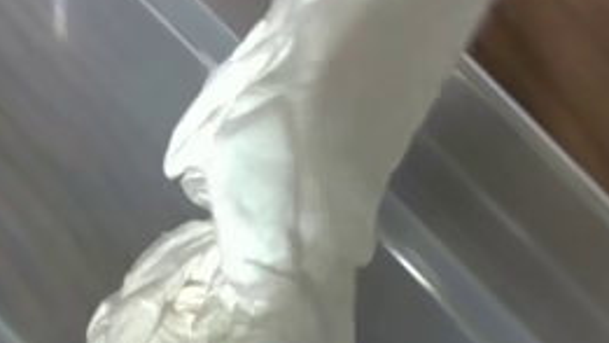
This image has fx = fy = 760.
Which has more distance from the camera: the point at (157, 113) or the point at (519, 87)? The point at (519, 87)
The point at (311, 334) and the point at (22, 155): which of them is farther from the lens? The point at (22, 155)
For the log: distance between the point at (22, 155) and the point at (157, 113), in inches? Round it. Approximately 2 in
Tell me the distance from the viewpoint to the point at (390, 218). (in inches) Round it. Approximately 11 in
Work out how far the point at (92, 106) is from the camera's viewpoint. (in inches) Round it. Approximately 10 in
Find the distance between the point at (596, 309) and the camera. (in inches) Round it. Approximately 12 in
